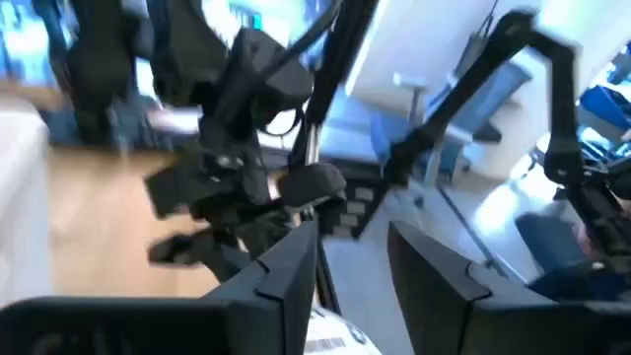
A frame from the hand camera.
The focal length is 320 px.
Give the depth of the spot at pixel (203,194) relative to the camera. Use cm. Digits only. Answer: 24.5
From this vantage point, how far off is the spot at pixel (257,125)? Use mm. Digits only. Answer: 288
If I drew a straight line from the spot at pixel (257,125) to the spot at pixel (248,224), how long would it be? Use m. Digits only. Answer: 0.088
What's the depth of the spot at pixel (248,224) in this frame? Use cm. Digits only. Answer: 27.7
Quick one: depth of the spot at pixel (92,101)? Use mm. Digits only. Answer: 491
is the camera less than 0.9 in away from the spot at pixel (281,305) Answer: No
